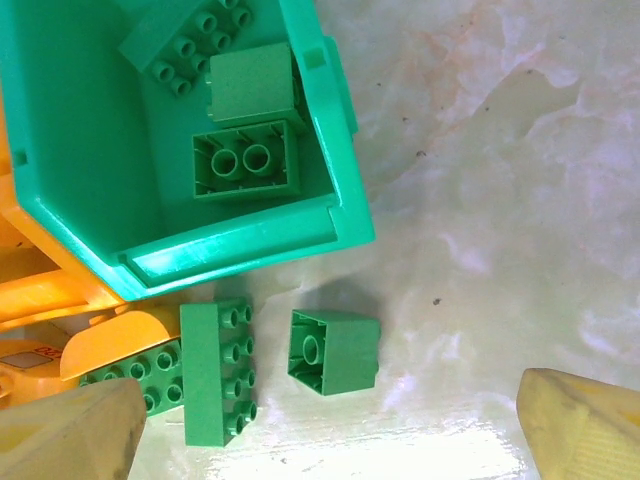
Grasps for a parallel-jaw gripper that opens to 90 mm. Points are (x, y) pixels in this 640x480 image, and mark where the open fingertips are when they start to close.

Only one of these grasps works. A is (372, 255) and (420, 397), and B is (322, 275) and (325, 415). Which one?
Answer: B

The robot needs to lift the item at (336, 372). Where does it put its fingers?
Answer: [[330, 403], [338, 290]]

